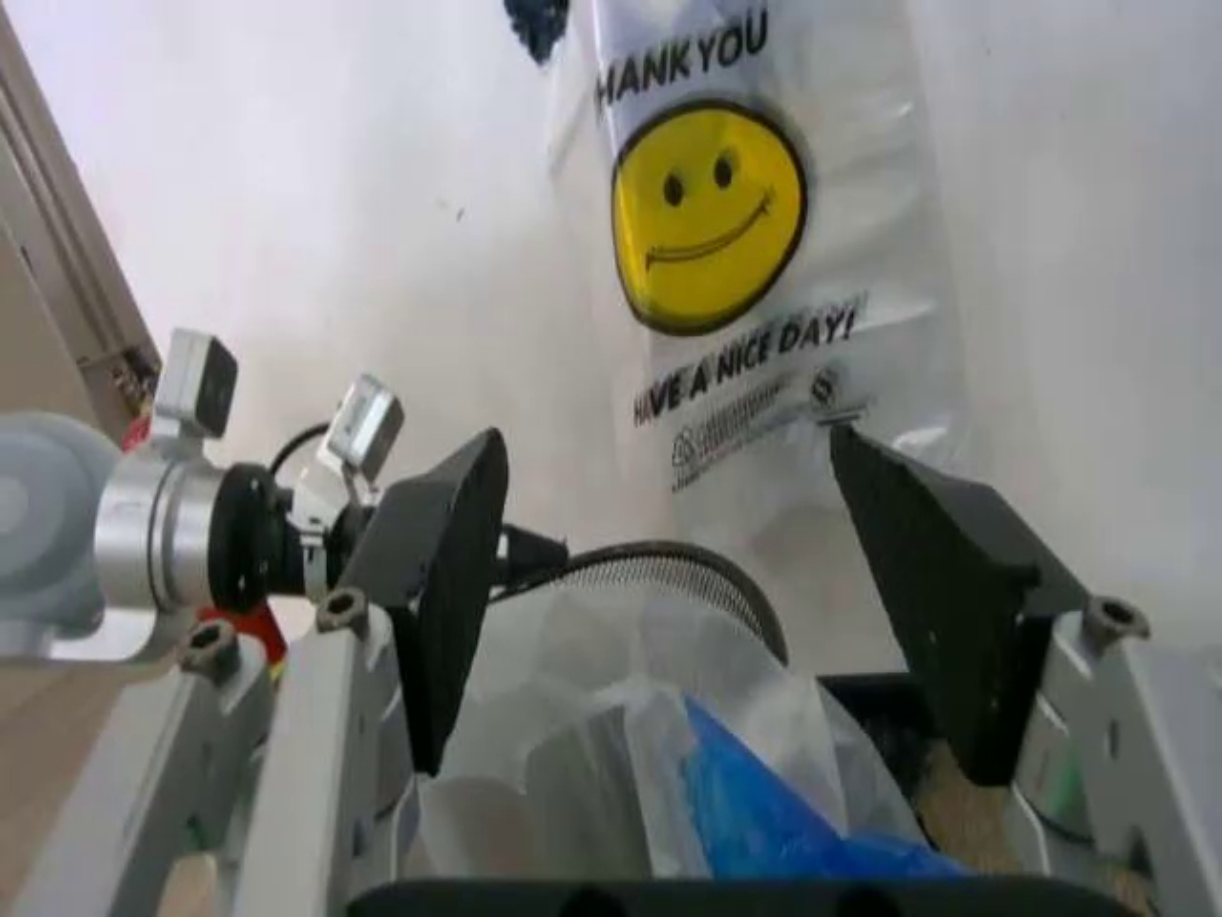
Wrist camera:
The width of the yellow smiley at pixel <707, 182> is 13.9 centimeters.
